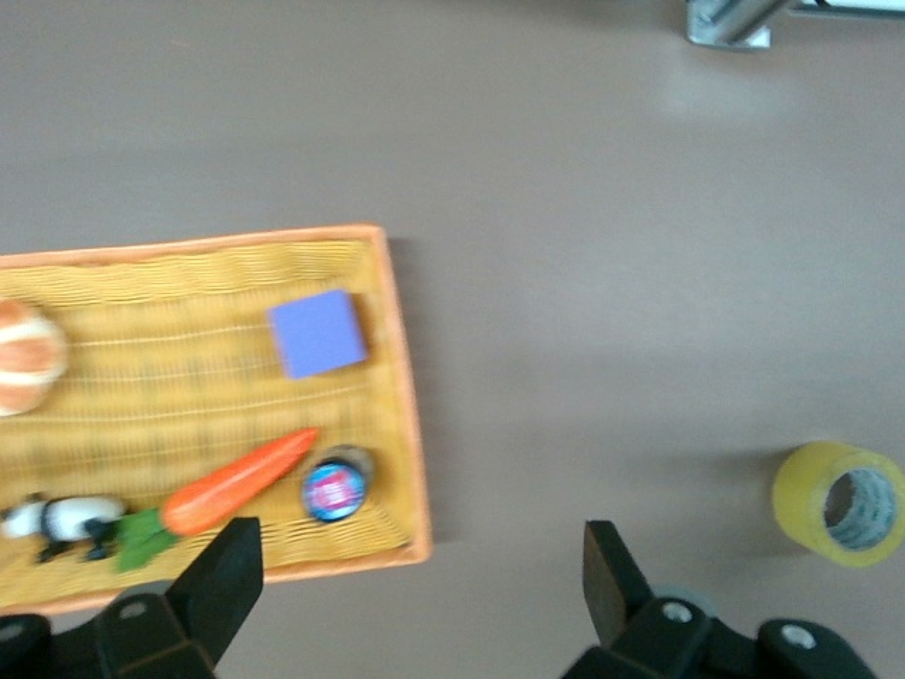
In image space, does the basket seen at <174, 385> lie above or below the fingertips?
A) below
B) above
B
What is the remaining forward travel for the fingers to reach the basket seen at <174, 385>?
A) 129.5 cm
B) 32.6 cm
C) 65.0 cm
B
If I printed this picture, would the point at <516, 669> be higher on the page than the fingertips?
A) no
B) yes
A
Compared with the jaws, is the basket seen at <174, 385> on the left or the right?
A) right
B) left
B
